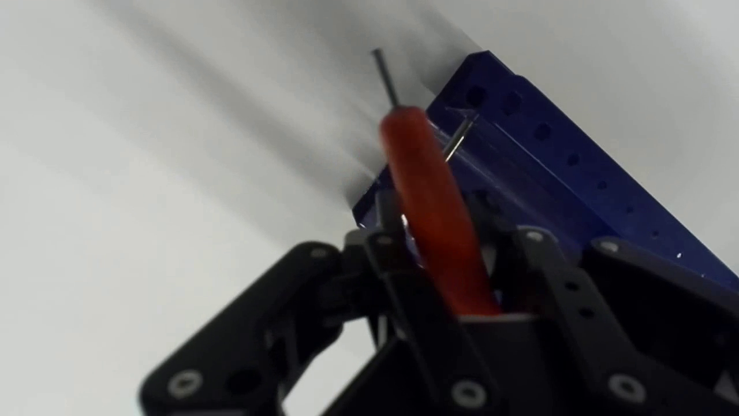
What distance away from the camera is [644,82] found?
0.311 meters

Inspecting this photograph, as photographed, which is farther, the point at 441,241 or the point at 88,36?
the point at 88,36

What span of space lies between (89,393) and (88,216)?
0.456 feet

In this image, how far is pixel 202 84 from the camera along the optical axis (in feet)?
0.946

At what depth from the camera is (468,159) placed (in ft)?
0.892

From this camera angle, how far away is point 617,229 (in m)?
0.250

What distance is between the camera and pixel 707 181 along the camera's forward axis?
33.1 cm

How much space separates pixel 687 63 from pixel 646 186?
0.304ft

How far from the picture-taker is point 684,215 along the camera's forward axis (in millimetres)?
336

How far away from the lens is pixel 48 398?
322mm

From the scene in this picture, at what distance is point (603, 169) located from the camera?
0.241m

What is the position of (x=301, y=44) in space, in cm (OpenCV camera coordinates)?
(-4.8, -11.3, 28.8)

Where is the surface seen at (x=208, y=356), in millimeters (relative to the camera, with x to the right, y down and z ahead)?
(-31, 28, 81)

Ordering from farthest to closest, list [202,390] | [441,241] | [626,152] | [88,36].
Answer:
1. [626,152]
2. [88,36]
3. [441,241]
4. [202,390]

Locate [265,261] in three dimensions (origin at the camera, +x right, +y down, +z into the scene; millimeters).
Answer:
(-79, 38, 315)

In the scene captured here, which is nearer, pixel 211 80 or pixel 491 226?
pixel 491 226

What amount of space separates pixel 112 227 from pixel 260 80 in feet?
0.487

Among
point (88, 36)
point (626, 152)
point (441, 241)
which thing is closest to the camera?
point (441, 241)

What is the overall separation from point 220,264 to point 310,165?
0.325ft

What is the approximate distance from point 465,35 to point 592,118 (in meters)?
0.113

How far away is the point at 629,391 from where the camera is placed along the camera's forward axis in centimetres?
6.9

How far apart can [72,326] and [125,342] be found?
0.126 feet
